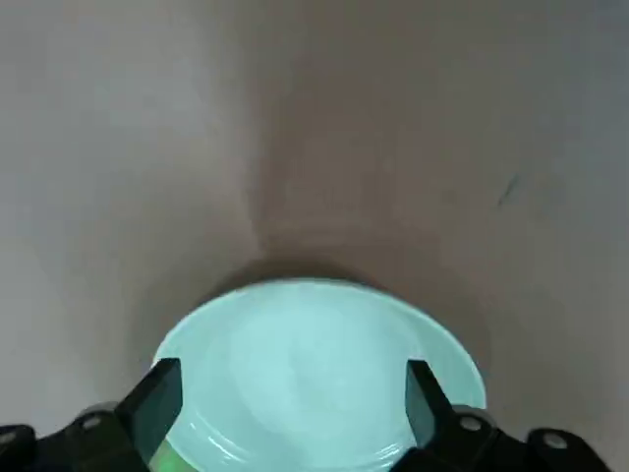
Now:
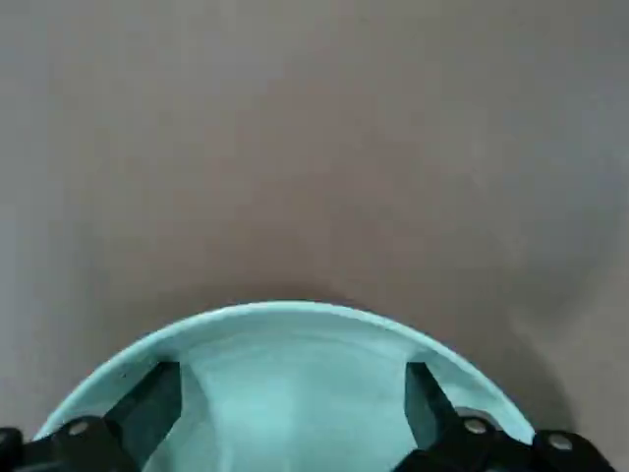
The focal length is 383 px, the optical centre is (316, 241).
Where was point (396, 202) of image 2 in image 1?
out of view
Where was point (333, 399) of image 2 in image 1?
out of view
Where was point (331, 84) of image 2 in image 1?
out of view
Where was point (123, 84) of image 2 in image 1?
out of view
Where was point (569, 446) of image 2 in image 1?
on the gripper
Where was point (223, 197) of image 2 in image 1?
out of view
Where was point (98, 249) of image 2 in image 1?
out of view
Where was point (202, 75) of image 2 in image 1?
out of view
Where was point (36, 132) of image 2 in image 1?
out of view
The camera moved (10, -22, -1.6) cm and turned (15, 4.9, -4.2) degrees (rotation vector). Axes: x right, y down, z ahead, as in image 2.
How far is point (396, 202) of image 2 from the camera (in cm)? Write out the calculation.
Same point in image 1: out of view, so can't triangulate
Depth: about 13.9 cm
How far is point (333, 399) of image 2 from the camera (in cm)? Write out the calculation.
Same point in image 1: out of view, so can't triangulate
Depth: about 15.1 cm
